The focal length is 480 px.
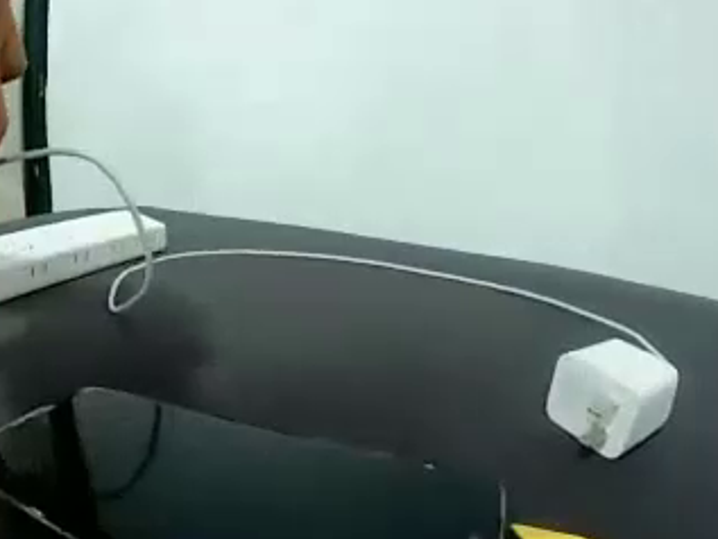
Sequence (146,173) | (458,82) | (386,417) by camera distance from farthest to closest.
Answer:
(146,173) > (458,82) > (386,417)

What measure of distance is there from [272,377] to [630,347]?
6.56 inches

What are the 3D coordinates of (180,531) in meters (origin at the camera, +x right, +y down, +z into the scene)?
(-0.041, 0.064, 0.097)

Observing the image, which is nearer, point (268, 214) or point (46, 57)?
point (268, 214)

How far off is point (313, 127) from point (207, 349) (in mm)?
437

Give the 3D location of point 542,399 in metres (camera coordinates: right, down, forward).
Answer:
(0.087, 0.056, 0.204)

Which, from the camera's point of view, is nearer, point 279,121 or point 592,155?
point 592,155

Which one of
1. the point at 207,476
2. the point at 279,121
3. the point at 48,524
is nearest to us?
the point at 48,524

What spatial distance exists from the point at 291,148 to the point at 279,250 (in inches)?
8.14

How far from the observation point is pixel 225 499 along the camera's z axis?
4.42 inches

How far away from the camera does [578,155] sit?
0.476 m

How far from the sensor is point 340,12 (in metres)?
0.551

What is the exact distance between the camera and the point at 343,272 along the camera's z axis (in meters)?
0.404

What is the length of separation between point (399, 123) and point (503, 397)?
41.9cm

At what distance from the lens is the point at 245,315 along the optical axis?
281 millimetres

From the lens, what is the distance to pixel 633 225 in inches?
18.20

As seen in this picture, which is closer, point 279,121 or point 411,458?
point 411,458

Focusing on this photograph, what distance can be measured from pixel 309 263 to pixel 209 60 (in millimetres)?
414

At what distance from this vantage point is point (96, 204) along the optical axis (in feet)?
2.699

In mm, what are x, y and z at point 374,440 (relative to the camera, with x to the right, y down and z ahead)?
(7, 61, 165)

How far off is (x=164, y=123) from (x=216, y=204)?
17.0cm

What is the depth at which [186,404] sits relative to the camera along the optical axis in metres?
0.174

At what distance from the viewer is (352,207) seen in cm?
60.6
